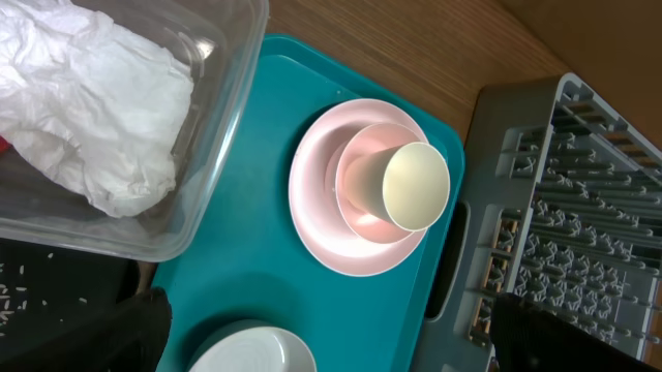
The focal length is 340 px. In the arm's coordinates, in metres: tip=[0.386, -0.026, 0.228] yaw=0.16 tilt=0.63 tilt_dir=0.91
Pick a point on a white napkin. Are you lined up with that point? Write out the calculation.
White napkin: at (97, 87)
Going straight down, the gripper lands at: (207, 214)
Gap right in the picture ≈ -0.077 m
Gap up in the picture ≈ 0.094 m
Picture right, in the arm's axes = (cos(yaw), sin(yaw)) = (cos(0.16), sin(0.16)) = (0.987, 0.159)
Picture up, in the arm's axes = (-sin(yaw), cos(yaw)) = (-0.159, 0.987)
Move = gap right × picture right + gap up × picture up = -0.077 × (0.987, 0.159) + 0.094 × (-0.159, 0.987) = (-0.091, 0.081) m
Target = tip + move = (0.386, -0.026) + (-0.091, 0.081) = (0.295, 0.055) m
Length of the move = √((-0.091)² + 0.081²) = 0.122 m
Lined up (within 0.02 m)? 0.122 ≥ 0.02, so no
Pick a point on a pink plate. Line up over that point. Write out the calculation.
Pink plate: at (357, 257)
Going straight down, the gripper lands at: (207, 214)
Gap right in the picture ≈ 0.153 m
Gap up in the picture ≈ -0.053 m
Picture right, in the arm's axes = (cos(yaw), sin(yaw)) = (cos(0.16), sin(0.16)) = (0.987, 0.159)
Picture up, in the arm's axes = (-sin(yaw), cos(yaw)) = (-0.159, 0.987)
Move = gap right × picture right + gap up × picture up = 0.153 × (0.987, 0.159) + (-0.053) × (-0.159, 0.987) = (0.159, -0.028) m
Target = tip + move = (0.386, -0.026) + (0.159, -0.028) = (0.545, -0.054) m
Length of the move = √(0.159² + (-0.028)²) = 0.161 m
Lined up before the move (within 0.02 m)? 0.161 ≥ 0.02, so no
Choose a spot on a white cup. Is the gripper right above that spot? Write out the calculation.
White cup: at (396, 179)
Going straight down, the gripper lands at: (207, 214)
Gap right in the picture ≈ 0.136 m
Gap up in the picture ≈ 0.034 m
Picture right, in the arm's axes = (cos(yaw), sin(yaw)) = (cos(0.16), sin(0.16)) = (0.987, 0.159)
Picture up, in the arm's axes = (-sin(yaw), cos(yaw)) = (-0.159, 0.987)
Move = gap right × picture right + gap up × picture up = 0.136 × (0.987, 0.159) + 0.034 × (-0.159, 0.987) = (0.129, 0.055) m
Target = tip + move = (0.386, -0.026) + (0.129, 0.055) = (0.515, 0.029) m
Length of the move = √(0.129² + 0.055²) = 0.140 m
Lined up (within 0.02 m)? 0.140 ≥ 0.02, so no
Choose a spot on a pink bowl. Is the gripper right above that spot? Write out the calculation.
Pink bowl: at (385, 135)
Going straight down, the gripper lands at: (207, 214)
Gap right in the picture ≈ 0.162 m
Gap up in the picture ≈ 0.076 m
Picture right, in the arm's axes = (cos(yaw), sin(yaw)) = (cos(0.16), sin(0.16)) = (0.987, 0.159)
Picture up, in the arm's axes = (-sin(yaw), cos(yaw)) = (-0.159, 0.987)
Move = gap right × picture right + gap up × picture up = 0.162 × (0.987, 0.159) + 0.076 × (-0.159, 0.987) = (0.148, 0.101) m
Target = tip + move = (0.386, -0.026) + (0.148, 0.101) = (0.534, 0.075) m
Length of the move = √(0.148² + 0.101²) = 0.179 m
Lined up (within 0.02 m)? 0.179 ≥ 0.02, so no
